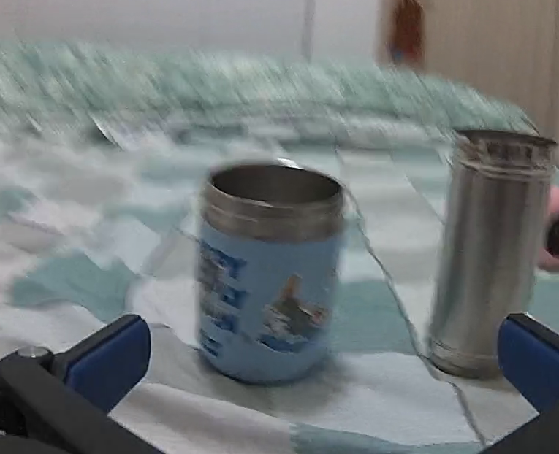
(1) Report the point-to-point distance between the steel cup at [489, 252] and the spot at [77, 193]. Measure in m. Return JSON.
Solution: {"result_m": 0.535}
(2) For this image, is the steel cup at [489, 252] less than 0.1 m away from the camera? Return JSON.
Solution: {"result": false}
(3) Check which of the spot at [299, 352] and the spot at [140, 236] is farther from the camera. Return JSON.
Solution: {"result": "spot at [140, 236]"}
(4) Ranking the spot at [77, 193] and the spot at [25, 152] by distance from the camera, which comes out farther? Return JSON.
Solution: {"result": "spot at [25, 152]"}
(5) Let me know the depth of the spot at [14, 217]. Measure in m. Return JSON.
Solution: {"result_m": 0.555}
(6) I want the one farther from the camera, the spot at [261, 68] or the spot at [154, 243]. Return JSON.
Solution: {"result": "spot at [261, 68]"}
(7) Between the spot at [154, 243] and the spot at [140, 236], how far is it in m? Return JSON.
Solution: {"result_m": 0.016}
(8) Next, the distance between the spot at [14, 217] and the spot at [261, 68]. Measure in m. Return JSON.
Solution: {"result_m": 0.743}
